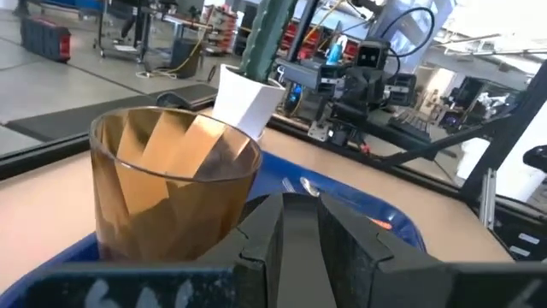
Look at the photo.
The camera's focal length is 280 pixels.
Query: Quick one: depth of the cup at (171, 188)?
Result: Approx. 119 mm.
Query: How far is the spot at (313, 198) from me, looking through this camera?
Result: Approx. 430 mm.
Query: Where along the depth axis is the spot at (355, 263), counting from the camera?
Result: Approx. 74 mm.
